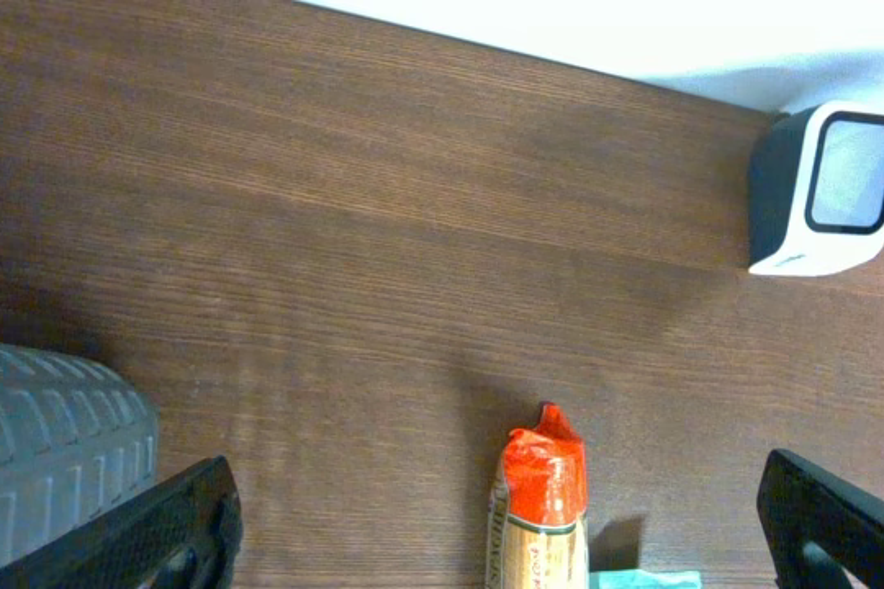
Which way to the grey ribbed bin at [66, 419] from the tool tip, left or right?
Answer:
Left
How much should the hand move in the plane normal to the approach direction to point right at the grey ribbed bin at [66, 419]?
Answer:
192 mm to the left, 79 mm down
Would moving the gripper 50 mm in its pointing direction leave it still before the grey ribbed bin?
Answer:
Yep
